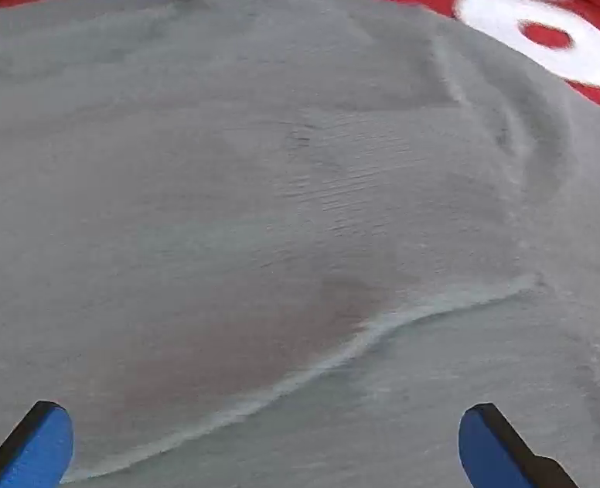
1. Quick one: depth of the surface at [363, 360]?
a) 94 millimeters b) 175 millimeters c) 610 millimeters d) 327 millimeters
b
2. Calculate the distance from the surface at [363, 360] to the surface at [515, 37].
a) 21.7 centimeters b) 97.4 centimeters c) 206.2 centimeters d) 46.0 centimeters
a
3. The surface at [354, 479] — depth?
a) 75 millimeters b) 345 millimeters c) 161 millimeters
c
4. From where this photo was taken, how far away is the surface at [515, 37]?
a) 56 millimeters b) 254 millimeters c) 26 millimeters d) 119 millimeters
b
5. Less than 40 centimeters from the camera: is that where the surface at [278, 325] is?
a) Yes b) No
a
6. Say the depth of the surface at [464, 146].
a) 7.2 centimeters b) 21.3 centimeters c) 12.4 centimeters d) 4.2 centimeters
b
